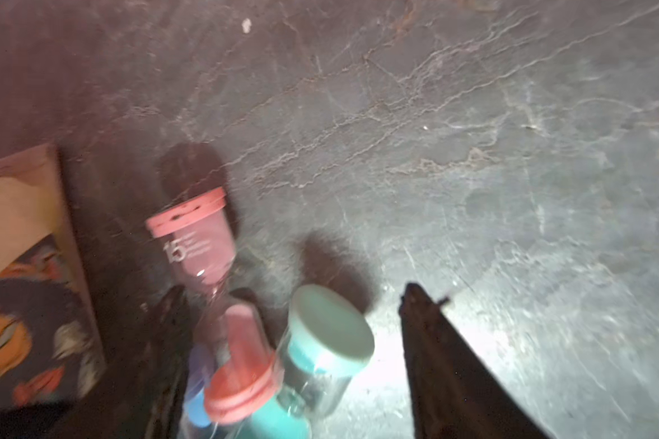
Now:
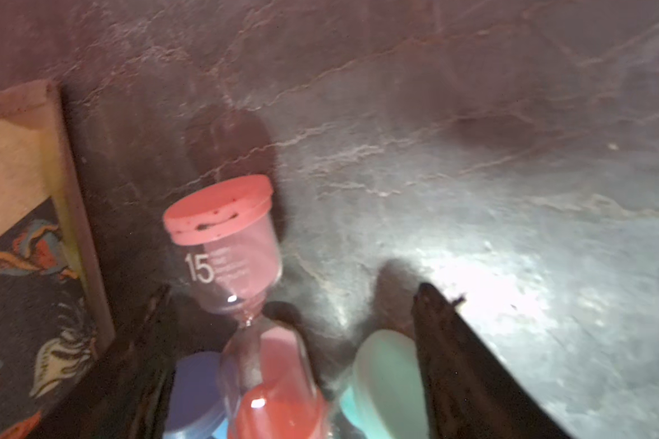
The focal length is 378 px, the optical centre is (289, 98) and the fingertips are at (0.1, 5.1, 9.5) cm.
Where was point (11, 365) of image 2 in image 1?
[39, 336]
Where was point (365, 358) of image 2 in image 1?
[297, 300]
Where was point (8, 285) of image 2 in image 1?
[30, 287]
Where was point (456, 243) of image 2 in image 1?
[350, 211]
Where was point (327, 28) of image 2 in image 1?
[253, 78]
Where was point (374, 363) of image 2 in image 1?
[303, 302]
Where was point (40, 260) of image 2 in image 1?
[50, 272]
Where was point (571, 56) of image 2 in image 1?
[393, 77]
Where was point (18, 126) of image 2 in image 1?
[24, 183]
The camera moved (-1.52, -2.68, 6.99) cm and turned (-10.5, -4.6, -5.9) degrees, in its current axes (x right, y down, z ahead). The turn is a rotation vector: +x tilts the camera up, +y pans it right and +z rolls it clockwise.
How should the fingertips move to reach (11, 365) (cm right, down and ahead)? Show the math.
Match in image 1: (39, 336)
Lens distortion: small
Without the rotation = (39, 336) rotated by (10.5, 4.6, 5.9) degrees = (82, 219)
Parallax in y = 219 - 365 = -146 px
Pixels from centre = 219 - 98 = 121 px
Depth = (focal length * move down - pixels from centre * move ahead) / parallax = (378 * (-2.68) - 121 * 6.99) / (-146) = (-1013.04 - 845.79) / (-146) = -1858.83 / (-146) = 12.7 cm
Right of the camera ≈ -9.4 cm
Down from the camera ≈ 8.4 cm
From the fingertips = (right, down, depth) - fingertips = (-9.4, 8.4, 12.7) - (0.1, 5.1, 9.5) = (-9.5, 3.3, 3.2) cm
Would closing now pinch that exact spot? no
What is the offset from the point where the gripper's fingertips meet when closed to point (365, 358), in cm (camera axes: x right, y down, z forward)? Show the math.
Match in image 1: (297, 300)
Lens distortion: small
Without the rotation = (297, 300) rotated by (10.5, 4.6, 5.9) degrees = (310, 220)
Parallax in y = 220 - 358 = -138 px
Pixels from centre = 220 - 98 = 122 px
Depth = (focal length * move down - pixels from centre * move ahead) / parallax = (378 * (-2.68) - 122 * 6.99) / (-138) = (-1013.04 - 852.78) / (-138) = -1865.82 / (-138) = 13.5 cm
Right of the camera ≈ 2.7 cm
Down from the camera ≈ 8.7 cm
From the fingertips = (right, down, depth) - fingertips = (2.7, 8.7, 13.5) - (0.1, 5.1, 9.5) = (2.6, 3.6, 4.0) cm
Would closing now pinch that exact spot? no
